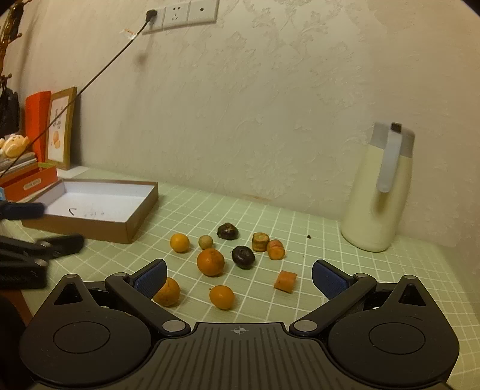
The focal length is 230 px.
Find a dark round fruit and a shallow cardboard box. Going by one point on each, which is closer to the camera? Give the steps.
Dark round fruit: at (242, 255), depth ~ 35.8 cm
Shallow cardboard box: at (104, 210), depth ~ 47.3 cm
Compare the depths: 35.8 < 47.3
Answer: dark round fruit
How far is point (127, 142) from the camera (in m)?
0.682
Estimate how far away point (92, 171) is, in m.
0.697
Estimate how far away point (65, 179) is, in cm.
52.2
